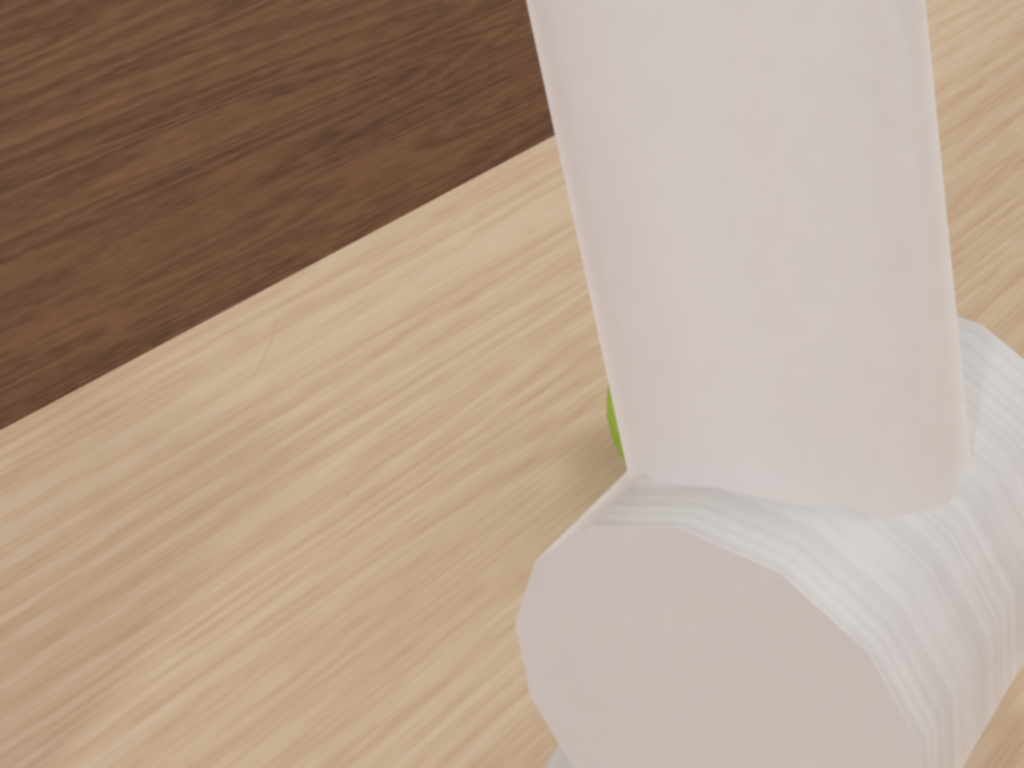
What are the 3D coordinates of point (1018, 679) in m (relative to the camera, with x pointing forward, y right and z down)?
(0.380, 0.128, 0.075)

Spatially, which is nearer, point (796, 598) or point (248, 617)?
point (796, 598)

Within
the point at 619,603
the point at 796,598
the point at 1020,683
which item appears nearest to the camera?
the point at 796,598

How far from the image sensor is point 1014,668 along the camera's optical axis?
24.1 centimetres

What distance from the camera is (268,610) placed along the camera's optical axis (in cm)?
39.4

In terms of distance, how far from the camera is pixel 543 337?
50.0 centimetres

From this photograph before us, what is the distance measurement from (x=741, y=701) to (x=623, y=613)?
22 millimetres

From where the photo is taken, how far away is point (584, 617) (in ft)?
0.784

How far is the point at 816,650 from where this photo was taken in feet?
0.697

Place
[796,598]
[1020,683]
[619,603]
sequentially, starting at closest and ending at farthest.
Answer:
[796,598]
[619,603]
[1020,683]

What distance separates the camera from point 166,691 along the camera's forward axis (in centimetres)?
37.0

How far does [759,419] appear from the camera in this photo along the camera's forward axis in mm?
216

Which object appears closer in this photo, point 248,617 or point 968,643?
point 968,643

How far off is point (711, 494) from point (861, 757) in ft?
0.143

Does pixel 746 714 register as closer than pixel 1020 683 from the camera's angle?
Yes

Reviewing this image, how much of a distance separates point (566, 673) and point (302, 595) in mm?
163

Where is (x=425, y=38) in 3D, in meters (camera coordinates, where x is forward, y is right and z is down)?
(0.943, -0.054, -0.217)

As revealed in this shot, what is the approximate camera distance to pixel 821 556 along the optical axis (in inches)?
8.44

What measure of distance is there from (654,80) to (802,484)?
64mm

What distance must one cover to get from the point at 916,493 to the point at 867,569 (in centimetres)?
1.7

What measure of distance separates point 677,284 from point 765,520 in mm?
37

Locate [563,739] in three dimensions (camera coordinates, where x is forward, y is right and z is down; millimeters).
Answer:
(258, 9, 61)

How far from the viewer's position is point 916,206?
0.210 metres
